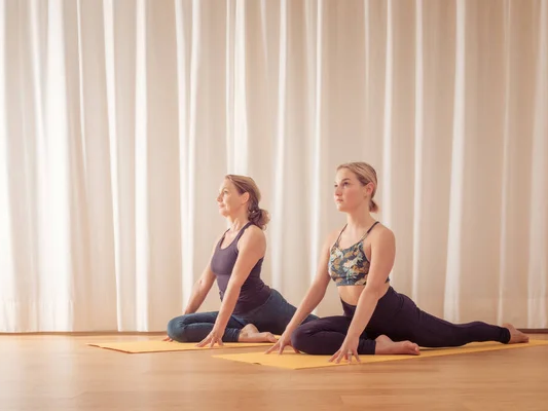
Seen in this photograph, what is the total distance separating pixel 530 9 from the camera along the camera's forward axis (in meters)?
4.35

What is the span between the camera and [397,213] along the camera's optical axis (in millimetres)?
4290

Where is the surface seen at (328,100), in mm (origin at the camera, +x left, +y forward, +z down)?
(-292, 4286, -566)

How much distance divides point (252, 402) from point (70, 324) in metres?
2.51

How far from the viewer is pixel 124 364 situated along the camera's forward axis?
8.90ft

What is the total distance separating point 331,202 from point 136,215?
41.0 inches

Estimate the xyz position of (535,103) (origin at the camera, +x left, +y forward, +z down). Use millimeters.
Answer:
(-1417, 4335, -555)

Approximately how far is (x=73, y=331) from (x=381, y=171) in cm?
184

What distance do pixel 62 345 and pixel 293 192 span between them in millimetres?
1455

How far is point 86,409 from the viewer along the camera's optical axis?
5.91 feet

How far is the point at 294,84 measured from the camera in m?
4.32

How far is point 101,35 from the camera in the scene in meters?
4.28

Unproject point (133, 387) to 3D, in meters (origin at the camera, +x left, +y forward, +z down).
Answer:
(0.37, 2.12, 0.49)

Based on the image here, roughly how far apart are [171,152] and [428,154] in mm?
1384

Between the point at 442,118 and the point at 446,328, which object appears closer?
the point at 446,328

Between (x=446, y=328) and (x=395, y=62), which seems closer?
(x=446, y=328)

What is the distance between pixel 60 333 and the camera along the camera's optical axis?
4138 millimetres

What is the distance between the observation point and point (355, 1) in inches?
171

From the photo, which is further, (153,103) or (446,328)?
(153,103)

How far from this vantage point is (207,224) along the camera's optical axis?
13.9ft

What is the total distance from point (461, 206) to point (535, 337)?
0.81 meters
